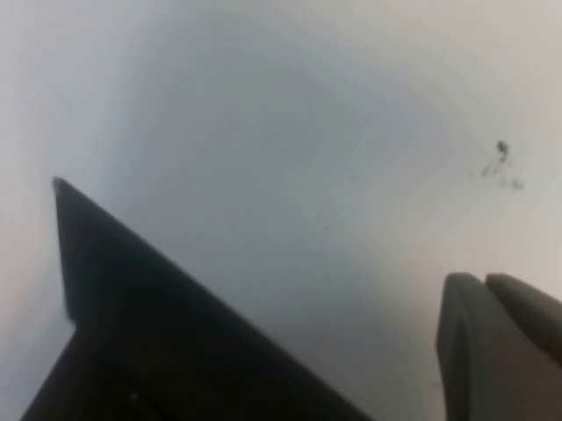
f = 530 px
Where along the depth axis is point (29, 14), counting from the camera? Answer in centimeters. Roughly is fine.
21 cm
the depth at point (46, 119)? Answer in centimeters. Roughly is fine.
21 cm
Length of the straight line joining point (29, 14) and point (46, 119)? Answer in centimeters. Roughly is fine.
4 cm
